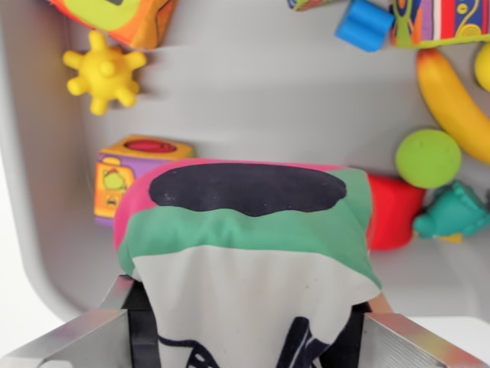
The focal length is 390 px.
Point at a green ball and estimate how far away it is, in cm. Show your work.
Pixel: (427, 155)
Endpoints: (428, 129), (428, 188)
Apparent span = 188 - 129 = 59 px
Real span ≈ 5.9 cm
Distance = focal length * real span / apparent span = 390 * 5.9 / 59 = 39.0 cm
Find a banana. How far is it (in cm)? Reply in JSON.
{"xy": [452, 105], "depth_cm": 38.5}
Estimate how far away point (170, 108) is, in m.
0.423
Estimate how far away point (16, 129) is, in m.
0.332
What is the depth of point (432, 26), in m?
0.324
